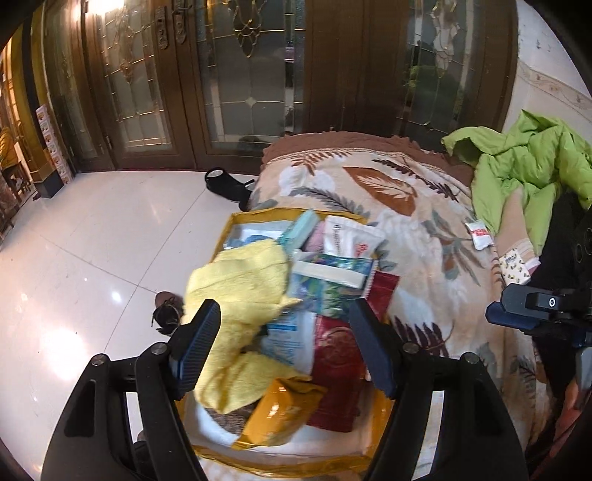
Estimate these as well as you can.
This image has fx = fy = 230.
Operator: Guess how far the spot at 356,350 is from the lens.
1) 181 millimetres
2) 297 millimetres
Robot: 1
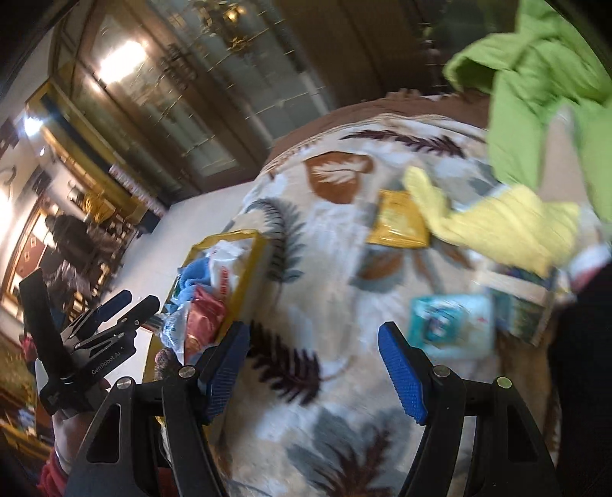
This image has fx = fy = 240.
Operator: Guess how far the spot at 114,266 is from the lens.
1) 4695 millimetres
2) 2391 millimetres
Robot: 2
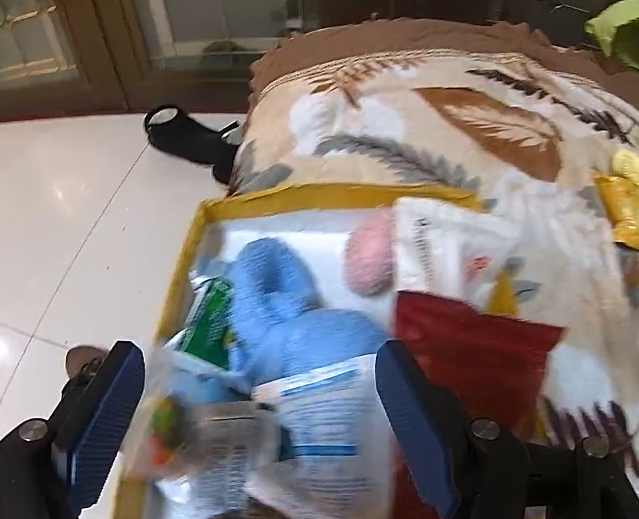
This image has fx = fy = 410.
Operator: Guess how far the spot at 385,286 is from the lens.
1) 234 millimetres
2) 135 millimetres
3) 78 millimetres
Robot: 1
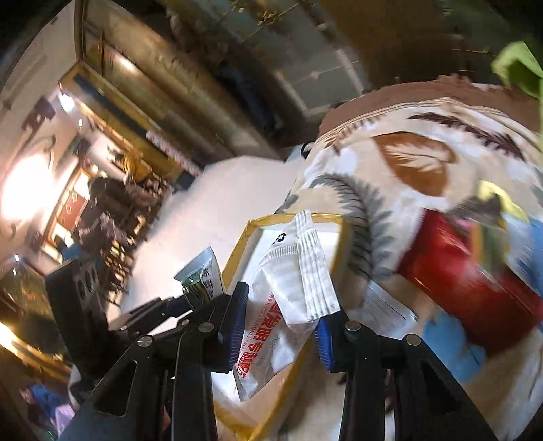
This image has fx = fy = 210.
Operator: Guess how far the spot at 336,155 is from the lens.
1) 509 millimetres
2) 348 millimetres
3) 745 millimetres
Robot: 2
